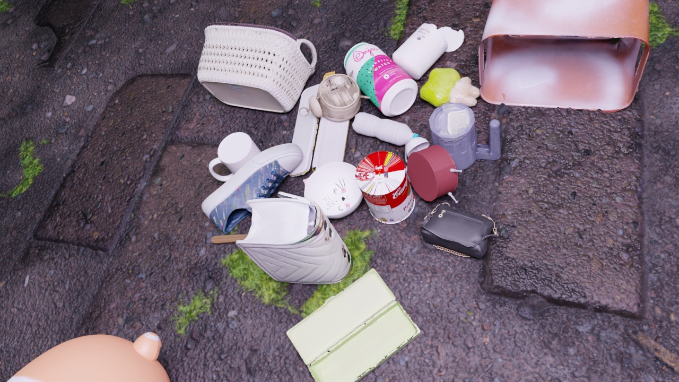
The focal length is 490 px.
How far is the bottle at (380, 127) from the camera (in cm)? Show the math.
Endpoints: (354, 117), (418, 136)
True size ≈ 13.2 cm
Size in pixels = √((418 − 354)² + (136 − 117)²) = 67 px
Depth = focal length × true size / size in pixels = 490 × 13.2 / 67 = 96.5 cm
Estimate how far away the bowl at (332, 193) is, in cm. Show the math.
Endpoints: (303, 193), (362, 194)
True size ≈ 11.1 cm
Size in pixels = √((362 − 303)² + (194 − 193)²) = 59 px
Depth = focal length × true size / size in pixels = 490 × 11.1 / 59 = 92.2 cm
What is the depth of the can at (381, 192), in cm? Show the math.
Endpoints: (371, 153), (401, 221)
True size ≈ 13.3 cm
Size in pixels = √((401 − 371)² + (221 − 153)²) = 74 px
Depth = focal length × true size / size in pixels = 490 × 13.3 / 74 = 88.1 cm
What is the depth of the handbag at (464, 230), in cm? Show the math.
Endpoints: (428, 214), (497, 236)
True size ≈ 12.4 cm
Size in pixels = √((497 − 428)² + (236 − 214)²) = 72 px
Depth = focal length × true size / size in pixels = 490 × 12.4 / 72 = 84.4 cm
